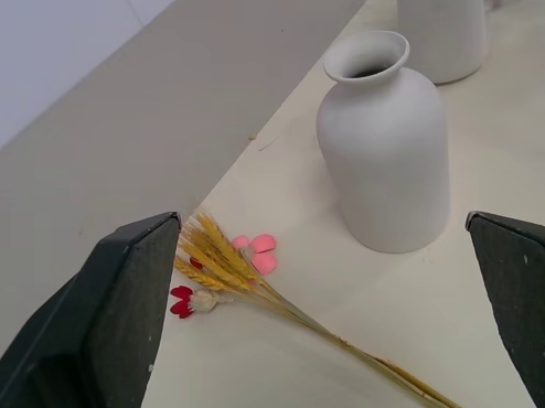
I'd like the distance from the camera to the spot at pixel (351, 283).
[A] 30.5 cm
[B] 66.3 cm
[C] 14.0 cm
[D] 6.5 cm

A

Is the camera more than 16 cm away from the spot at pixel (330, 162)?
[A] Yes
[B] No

A

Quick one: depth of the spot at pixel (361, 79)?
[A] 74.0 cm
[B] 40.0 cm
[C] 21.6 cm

C

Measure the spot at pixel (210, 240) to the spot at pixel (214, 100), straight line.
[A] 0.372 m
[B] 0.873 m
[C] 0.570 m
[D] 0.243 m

D

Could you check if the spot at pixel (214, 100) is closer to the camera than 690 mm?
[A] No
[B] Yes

B

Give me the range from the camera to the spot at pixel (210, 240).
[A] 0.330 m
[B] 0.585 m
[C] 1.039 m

A

